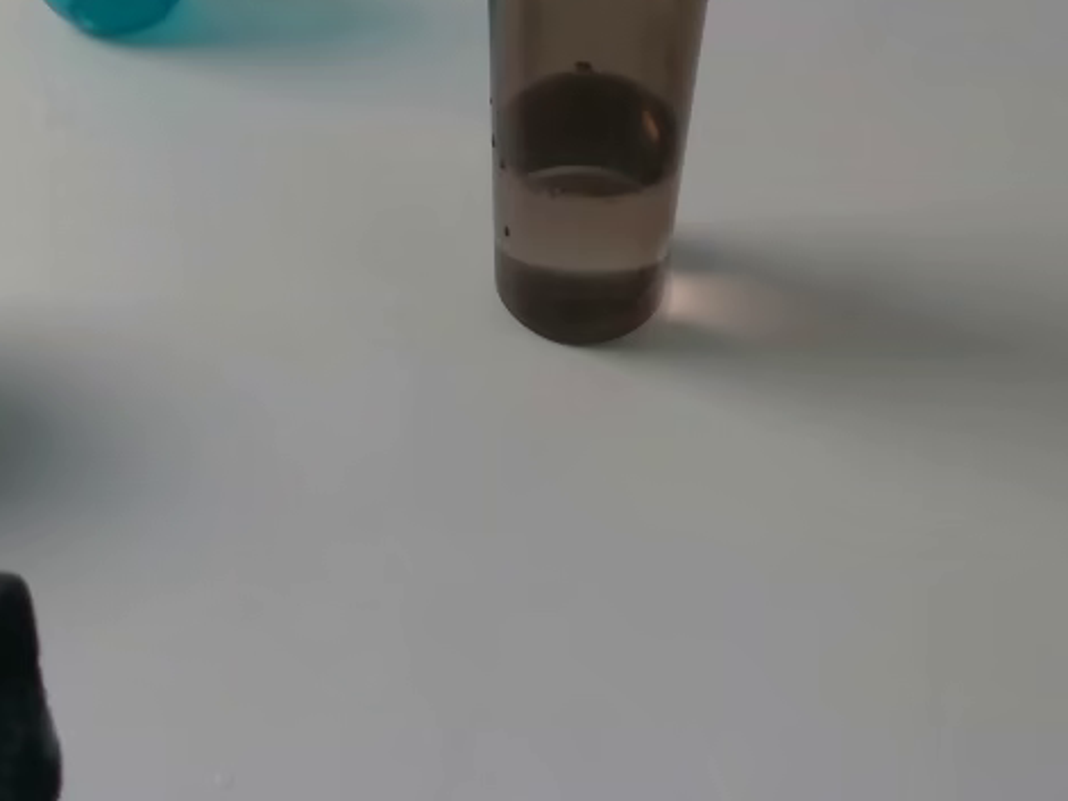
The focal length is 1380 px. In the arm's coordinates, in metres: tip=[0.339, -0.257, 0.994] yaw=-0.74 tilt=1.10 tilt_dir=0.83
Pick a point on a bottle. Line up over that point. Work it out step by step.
Bottle: at (597, 32)
Where the gripper would land: below the picture
Gap right in the picture: about 0.023 m
Gap up in the picture: about 0.232 m
Picture right, in the arm's axes = (cos(yaw), sin(yaw)) = (cos(-0.74), sin(-0.74)) = (0.738, -0.674)
Picture up, in the arm's axes = (-sin(yaw), cos(yaw)) = (0.674, 0.738)
Move = gap right * picture right + gap up * picture up = 0.023 * (0.738, -0.674) + 0.232 * (0.674, 0.738) = (0.173, 0.156) m
Target = tip + move = (0.339, -0.257) + (0.173, 0.156) = (0.512, -0.101) m
Distance to move = sqrt(0.173^2 + 0.156^2) = 0.233 m
Lined up before moving (within 0.02 m)? 0.233 >= 0.02, so no
